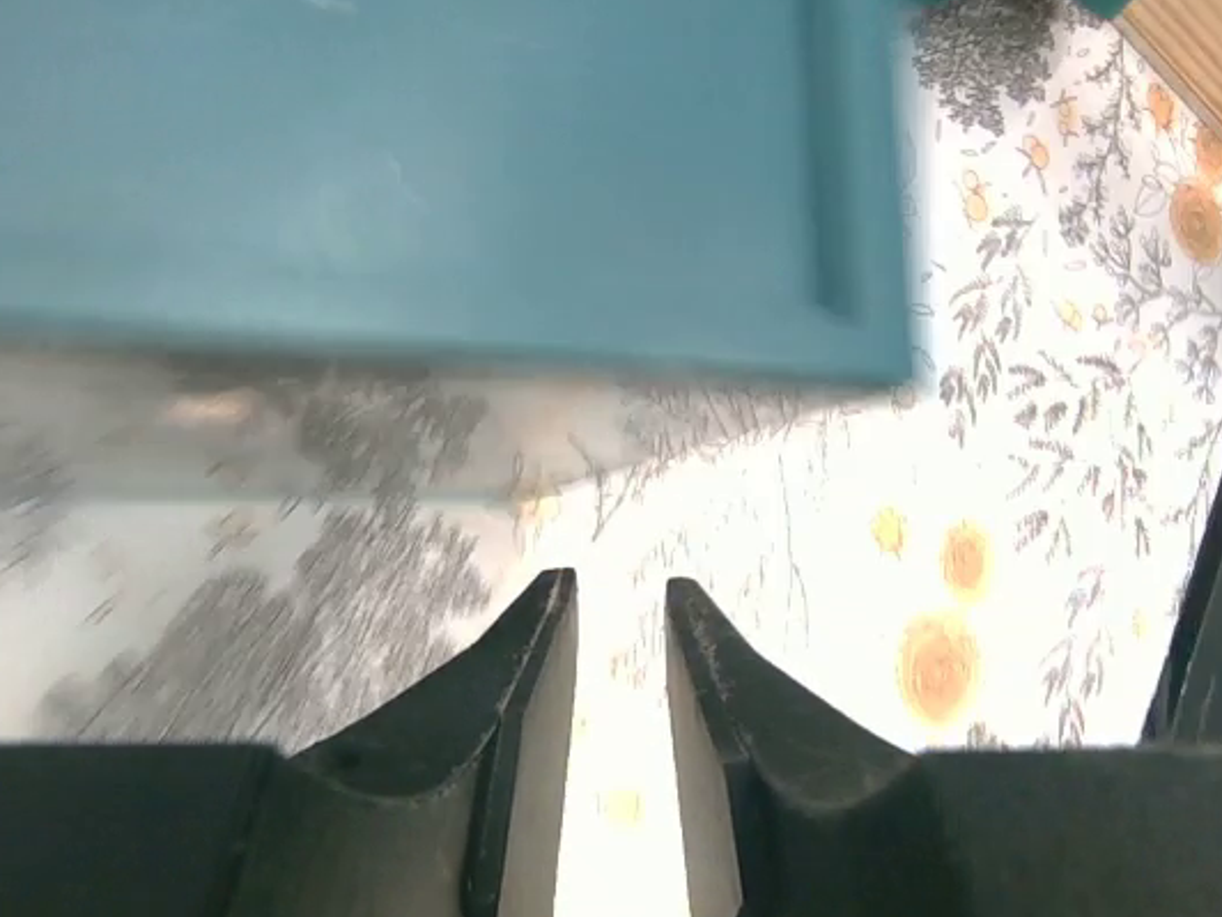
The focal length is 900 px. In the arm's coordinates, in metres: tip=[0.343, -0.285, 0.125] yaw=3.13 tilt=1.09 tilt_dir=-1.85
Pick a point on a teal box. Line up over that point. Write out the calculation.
Teal box: at (398, 65)
Where the gripper would land: (444, 607)
Error right in the image: about -0.049 m
Error up in the image: about 0.056 m
Image right, in the arm's axes = (cos(yaw), sin(yaw)) = (cos(3.13), sin(3.13)) = (-1.000, 0.012)
Image up, in the arm's axes = (-sin(yaw), cos(yaw)) = (-0.012, -1.000)
Move = error right * image right + error up * image up = -0.049 * (-1.000, 0.012) + 0.056 * (-0.012, -1.000) = (0.048, -0.057) m
Goal = tip + move = (0.343, -0.285) + (0.048, -0.057) = (0.391, -0.342) m
Distance to move = sqrt(0.048^2 + (-0.057)^2) = 0.075 m
Lined up before moving (within 0.02 m)? 0.075 >= 0.02, so no
